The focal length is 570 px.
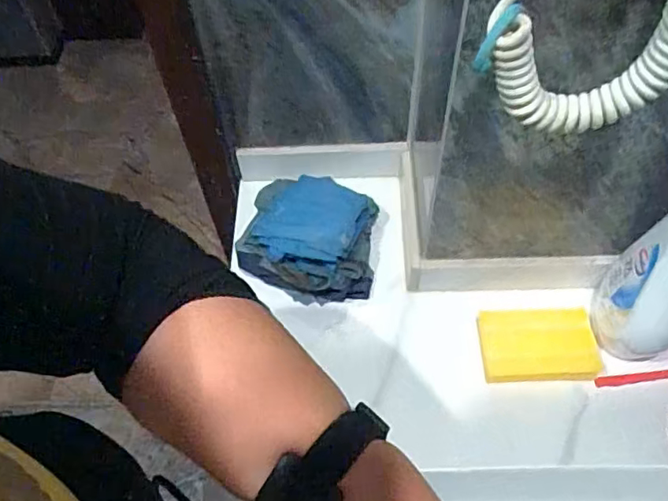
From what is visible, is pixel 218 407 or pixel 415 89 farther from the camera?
pixel 415 89

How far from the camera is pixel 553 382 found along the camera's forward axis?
0.56 metres

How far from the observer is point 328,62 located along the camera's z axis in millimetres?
589

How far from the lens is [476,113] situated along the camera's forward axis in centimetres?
42.6

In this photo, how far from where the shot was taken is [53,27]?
511mm

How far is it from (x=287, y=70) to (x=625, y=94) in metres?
0.35

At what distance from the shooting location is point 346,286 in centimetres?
59.7

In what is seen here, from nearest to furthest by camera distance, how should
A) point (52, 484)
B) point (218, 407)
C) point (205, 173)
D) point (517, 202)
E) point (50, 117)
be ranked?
point (218, 407) → point (52, 484) → point (517, 202) → point (50, 117) → point (205, 173)

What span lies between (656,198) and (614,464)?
24.0cm

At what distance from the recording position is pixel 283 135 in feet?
2.16

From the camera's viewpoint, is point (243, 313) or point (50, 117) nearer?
point (243, 313)

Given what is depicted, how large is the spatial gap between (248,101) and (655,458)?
1.737 ft

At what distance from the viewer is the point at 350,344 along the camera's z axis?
59.0cm

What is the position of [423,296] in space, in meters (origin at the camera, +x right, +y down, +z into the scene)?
(0.099, 0.051, 0.631)

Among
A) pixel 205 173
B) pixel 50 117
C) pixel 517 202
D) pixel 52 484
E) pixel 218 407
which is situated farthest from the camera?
pixel 205 173

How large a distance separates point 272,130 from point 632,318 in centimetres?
41.7

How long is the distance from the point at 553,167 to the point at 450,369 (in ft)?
0.74

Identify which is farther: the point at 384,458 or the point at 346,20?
the point at 346,20

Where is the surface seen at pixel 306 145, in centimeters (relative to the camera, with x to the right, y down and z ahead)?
(-3.2, -12.3, 66.7)

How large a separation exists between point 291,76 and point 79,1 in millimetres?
209

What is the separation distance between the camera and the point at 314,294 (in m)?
0.60

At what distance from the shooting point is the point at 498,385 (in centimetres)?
55.8

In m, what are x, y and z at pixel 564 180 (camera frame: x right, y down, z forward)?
(0.198, -0.060, 0.490)
